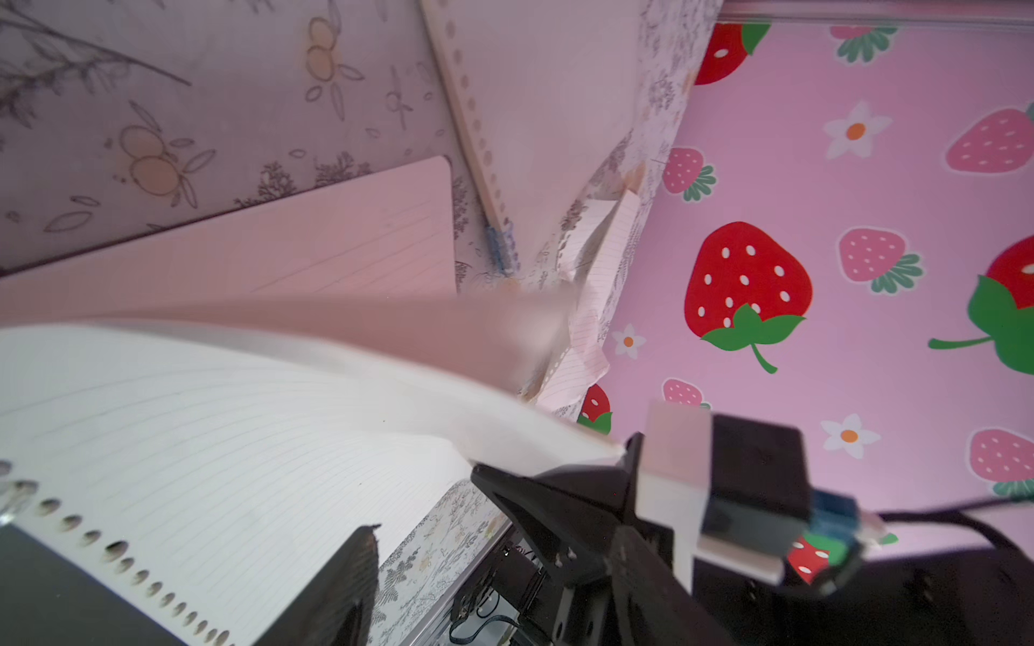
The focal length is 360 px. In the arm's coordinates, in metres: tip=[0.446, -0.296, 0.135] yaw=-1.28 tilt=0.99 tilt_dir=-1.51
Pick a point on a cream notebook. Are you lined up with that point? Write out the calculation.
Cream notebook: pixel (536, 61)
Going straight down, the gripper lands at: (282, 374)
Error right in the image: about 0.164 m
Error up in the image: about 0.089 m
Image right, in the arm's axes = (cos(yaw), sin(yaw)) = (cos(-1.28), sin(-1.28)) = (0.287, -0.958)
Image up, in the arm's axes = (-sin(yaw), cos(yaw)) = (0.958, 0.287)
Move = error right * image right + error up * image up = 0.164 * (0.287, -0.958) + 0.089 * (0.958, 0.287) = (0.132, -0.132) m
Goal = tip + move = (0.446, -0.296) + (0.132, -0.132) = (0.578, -0.428) m
Distance to move = sqrt(0.132^2 + (-0.132)^2) = 0.187 m
Lined up (within 0.02 m)? 0.187 >= 0.02, so no
